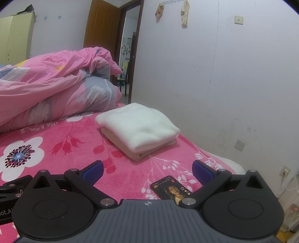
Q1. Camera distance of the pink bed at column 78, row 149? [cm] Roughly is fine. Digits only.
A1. 44

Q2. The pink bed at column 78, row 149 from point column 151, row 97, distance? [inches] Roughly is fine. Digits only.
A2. 54

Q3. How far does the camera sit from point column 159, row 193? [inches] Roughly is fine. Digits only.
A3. 12

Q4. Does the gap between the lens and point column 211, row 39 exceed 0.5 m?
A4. yes

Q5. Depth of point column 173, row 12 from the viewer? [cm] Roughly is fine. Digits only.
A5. 118

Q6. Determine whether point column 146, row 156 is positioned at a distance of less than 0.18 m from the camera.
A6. no

